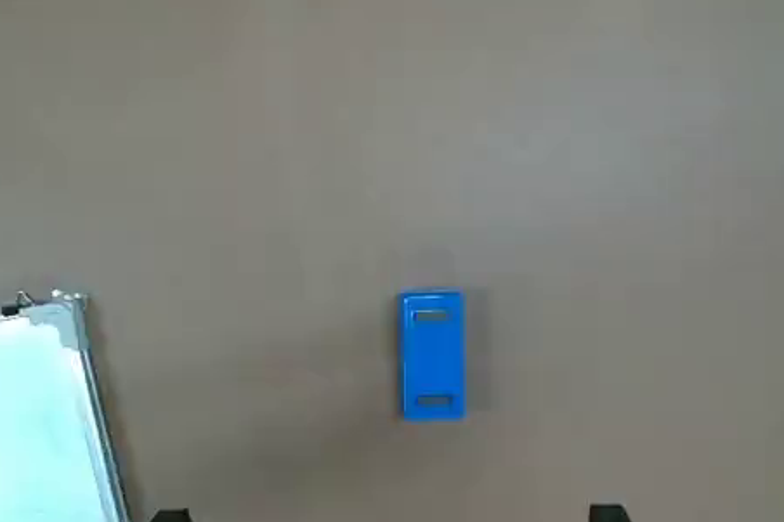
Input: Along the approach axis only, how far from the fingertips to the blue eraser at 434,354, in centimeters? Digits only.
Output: 40.4
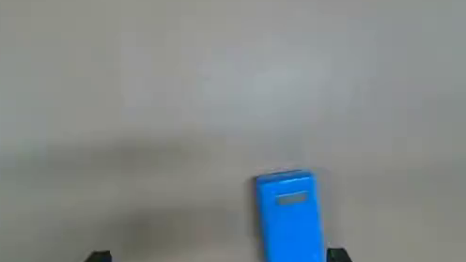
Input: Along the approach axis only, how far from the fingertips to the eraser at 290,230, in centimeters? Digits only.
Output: 17.7
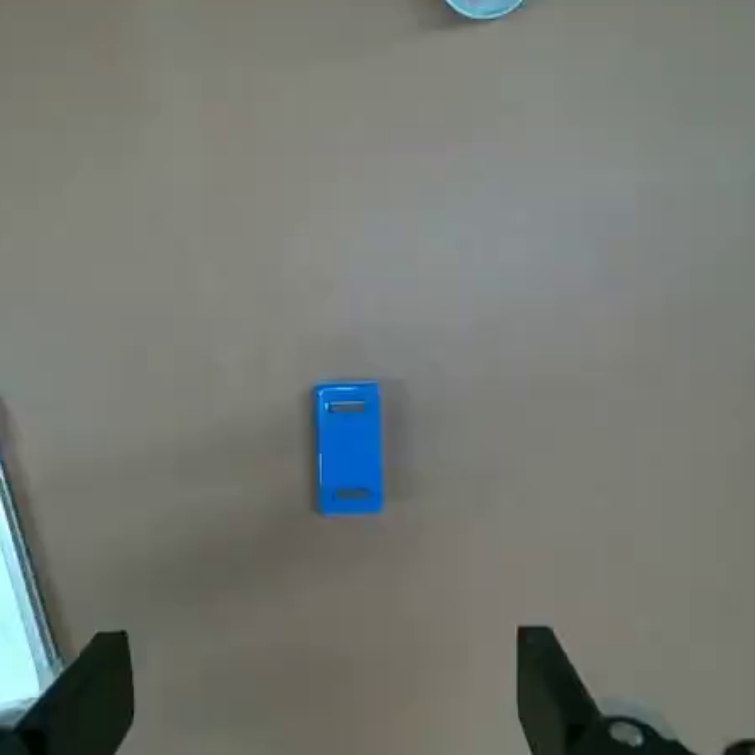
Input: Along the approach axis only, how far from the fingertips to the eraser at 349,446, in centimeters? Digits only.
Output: 38.2
